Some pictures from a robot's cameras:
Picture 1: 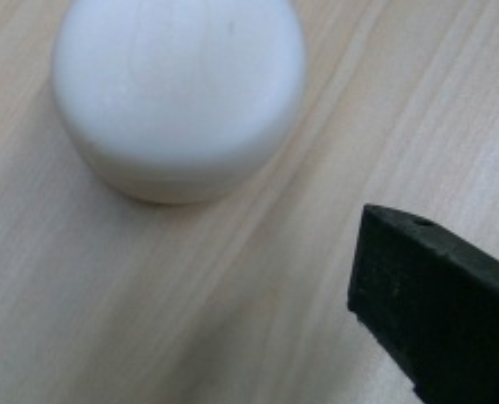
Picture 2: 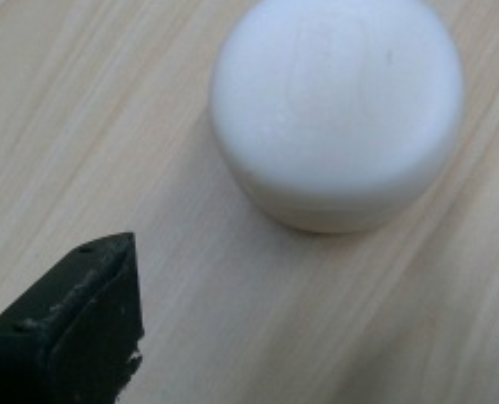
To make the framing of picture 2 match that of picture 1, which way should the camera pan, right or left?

right

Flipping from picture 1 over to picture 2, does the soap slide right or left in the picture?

right

